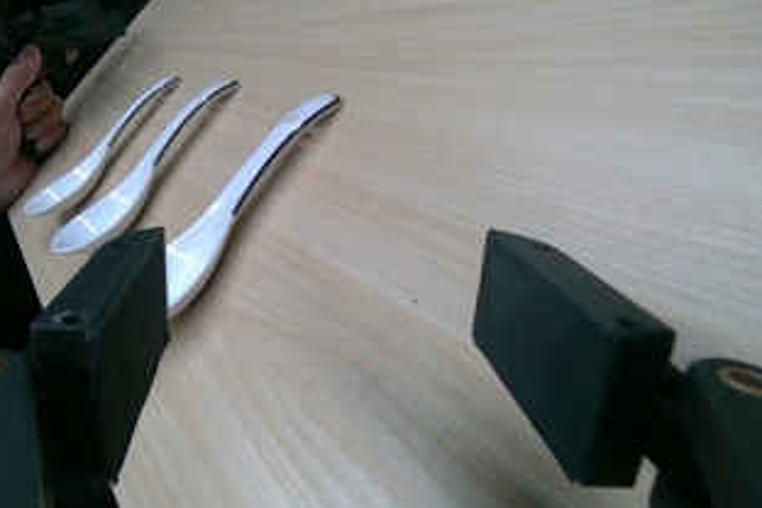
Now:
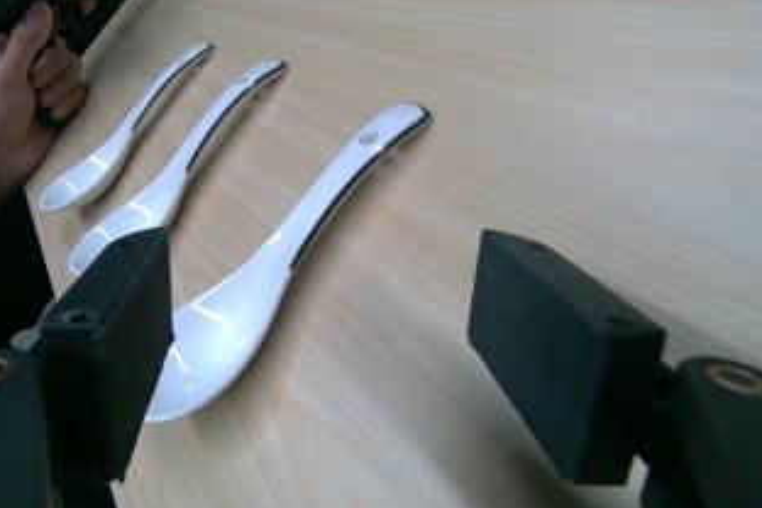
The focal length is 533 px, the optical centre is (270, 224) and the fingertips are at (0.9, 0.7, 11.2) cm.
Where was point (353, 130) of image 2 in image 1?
[281, 118]
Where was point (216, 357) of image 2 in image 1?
[178, 283]
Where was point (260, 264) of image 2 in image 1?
[208, 223]
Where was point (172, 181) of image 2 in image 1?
[141, 176]
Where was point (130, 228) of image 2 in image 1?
[109, 217]
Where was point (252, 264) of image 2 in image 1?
[201, 224]
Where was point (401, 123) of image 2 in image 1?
[316, 106]
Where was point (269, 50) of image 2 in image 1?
[224, 74]
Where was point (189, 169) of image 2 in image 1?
[156, 165]
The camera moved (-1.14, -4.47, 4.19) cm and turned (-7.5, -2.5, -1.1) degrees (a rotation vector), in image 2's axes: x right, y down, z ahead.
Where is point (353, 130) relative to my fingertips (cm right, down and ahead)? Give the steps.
In image 1: (281, 118)
Lens distortion: small
Without the rotation = (281, 118) rotated by (7.5, 2.5, 1.1) degrees = (308, 43)
Parallax in y = 43 − 130 = -87 px
Pixels from centre = 43 − 224 = -181 px
Depth = (focal length × move down − pixels from centre × move ahead) ÷ parallax = (533 × (-4.47) − (-181) × 4.19) ÷ (-87) = (-2382.51 − (-758.39)) ÷ (-87) = -1624.12 ÷ (-87) = 18.7 cm
Right of the camera = (x − centre x) × depth ÷ focal length = (353 − 270) × 18.7 ÷ 533 = 2.9 cm
Down from the camera = (y − centre y) × depth ÷ focal length = (130 − 224) × 18.7 ÷ 533 = -3.3 cm
From the fingertips = (right, down, depth) − fingertips = (2.9, -3.3, 18.7) − (0.9, 0.7, 11.2) = (2.0, -4.0, 7.5) cm
Between the fingers? no
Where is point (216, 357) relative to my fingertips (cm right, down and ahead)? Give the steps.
In image 1: (178, 283)
Lens distortion: small
Without the rotation = (178, 283) rotated by (7.5, 2.5, 1.1) degrees = (202, 211)
Parallax in y = 211 − 357 = -146 px
Pixels from centre = 211 − 224 = -13 px
Depth = (focal length × move down − pixels from centre × move ahead) ÷ parallax = (533 × (-4.47) − (-13) × 4.19) ÷ (-146) = (-2382.51 − (-54.47)) ÷ (-146) = -2328.04 ÷ (-146) = 15.9 cm
Right of the camera = (x − centre x) × depth ÷ focal length = (216 − 270) × 15.9 ÷ 533 = -1.6 cm
Down from the camera = (y − centre y) × depth ÷ focal length = (357 − 224) × 15.9 ÷ 533 = 4.0 cm
From the fingertips = (right, down, depth) − fingertips = (-1.6, 4.0, 15.9) − (0.9, 0.7, 11.2) = (-2.5, 3.3, 4.7) cm
Between the fingers? no
